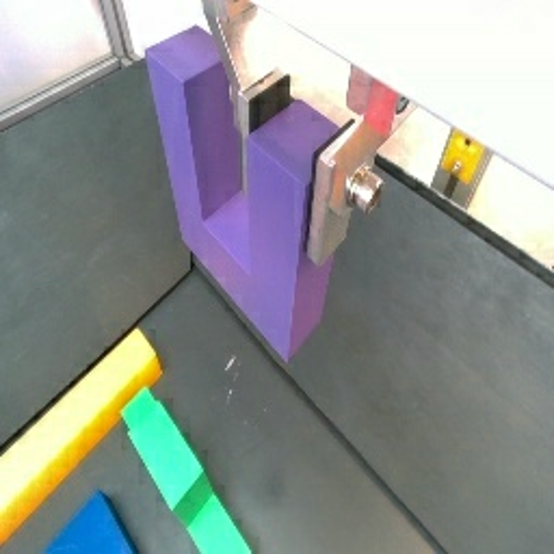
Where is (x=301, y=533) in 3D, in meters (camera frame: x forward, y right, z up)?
(0.327, 0.031, -0.185)

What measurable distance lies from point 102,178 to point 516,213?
18.09 inches

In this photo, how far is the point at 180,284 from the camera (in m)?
0.468

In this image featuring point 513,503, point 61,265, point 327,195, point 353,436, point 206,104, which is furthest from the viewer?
point 61,265

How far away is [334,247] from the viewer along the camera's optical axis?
142 millimetres

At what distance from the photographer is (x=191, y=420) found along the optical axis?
379 millimetres

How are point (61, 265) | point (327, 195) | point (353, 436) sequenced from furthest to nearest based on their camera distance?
1. point (61, 265)
2. point (353, 436)
3. point (327, 195)

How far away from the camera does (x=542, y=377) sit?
11.03 inches

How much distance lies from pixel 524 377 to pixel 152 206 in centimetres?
42.3

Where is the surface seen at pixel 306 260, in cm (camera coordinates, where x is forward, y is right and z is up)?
(15.2, 1.6, 0.6)

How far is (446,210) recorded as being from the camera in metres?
0.329

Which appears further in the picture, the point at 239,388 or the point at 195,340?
the point at 195,340

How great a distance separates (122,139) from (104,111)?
0.097ft

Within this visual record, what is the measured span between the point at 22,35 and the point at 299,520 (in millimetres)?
850

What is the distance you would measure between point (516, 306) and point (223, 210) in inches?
10.16

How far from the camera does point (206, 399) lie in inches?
15.37

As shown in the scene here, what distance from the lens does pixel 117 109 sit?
411 mm

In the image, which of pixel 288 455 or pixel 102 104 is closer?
pixel 288 455

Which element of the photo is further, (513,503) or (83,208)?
(83,208)

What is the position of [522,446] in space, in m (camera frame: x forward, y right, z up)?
(0.286, 0.215, -0.107)

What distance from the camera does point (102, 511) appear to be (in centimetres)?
30.8

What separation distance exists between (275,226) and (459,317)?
24.2cm

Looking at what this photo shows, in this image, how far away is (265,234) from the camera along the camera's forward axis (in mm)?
156
